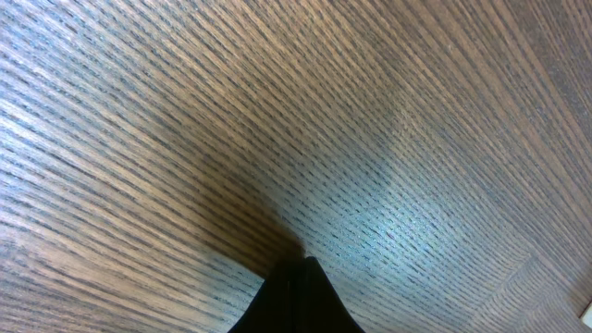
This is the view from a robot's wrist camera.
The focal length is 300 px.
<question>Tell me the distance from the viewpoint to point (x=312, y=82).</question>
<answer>Roughly 8.1 cm</answer>
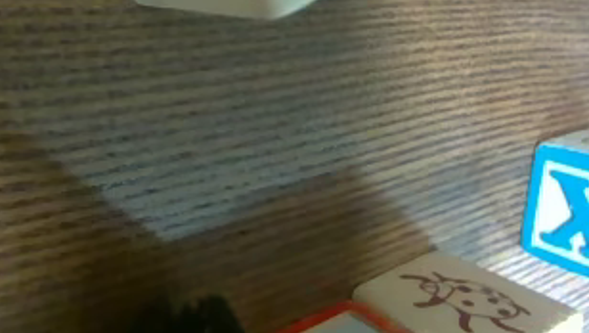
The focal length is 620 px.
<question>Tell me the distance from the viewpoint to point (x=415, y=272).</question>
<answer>Roughly 13.8 cm</answer>
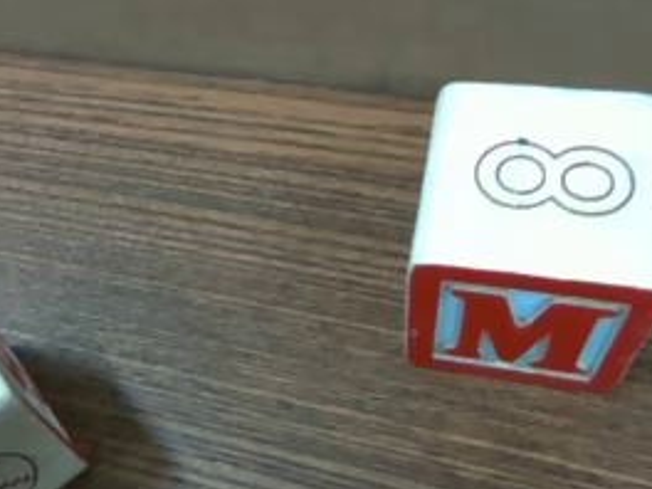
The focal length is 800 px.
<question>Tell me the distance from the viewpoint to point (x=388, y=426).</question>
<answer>Roughly 12.0 cm</answer>
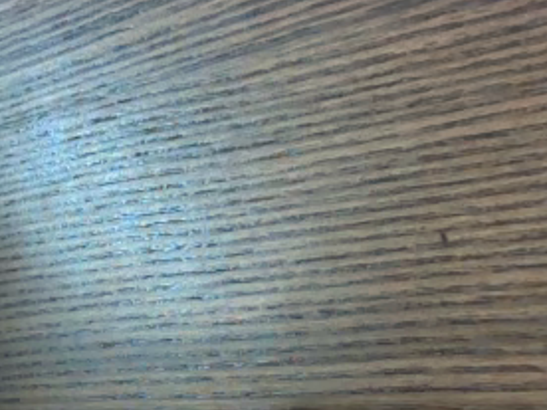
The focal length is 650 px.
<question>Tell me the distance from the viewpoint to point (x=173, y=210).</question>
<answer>Roughly 10.9 cm</answer>
